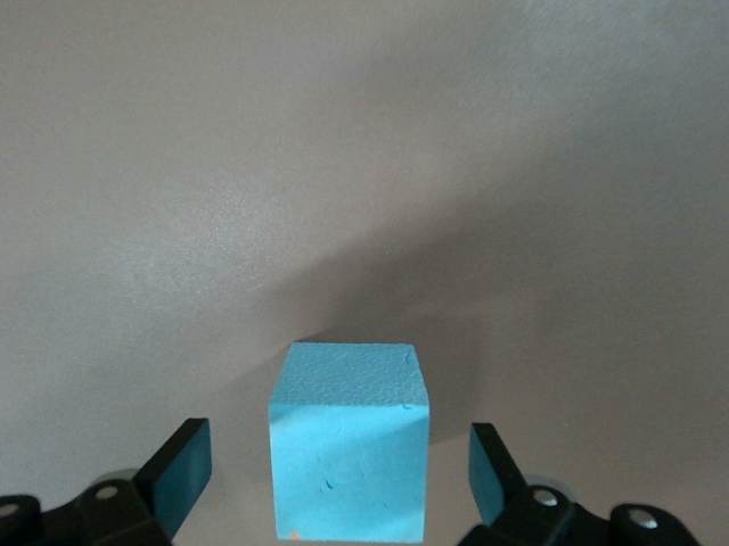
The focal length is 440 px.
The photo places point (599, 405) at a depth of 8.7 in.
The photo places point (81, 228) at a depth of 7.8 in.
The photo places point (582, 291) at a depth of 8.1 in.
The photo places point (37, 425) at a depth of 8.9 in.
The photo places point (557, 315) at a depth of 8.2 in.
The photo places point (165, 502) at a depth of 4.6 in.
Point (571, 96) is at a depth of 7.2 in.
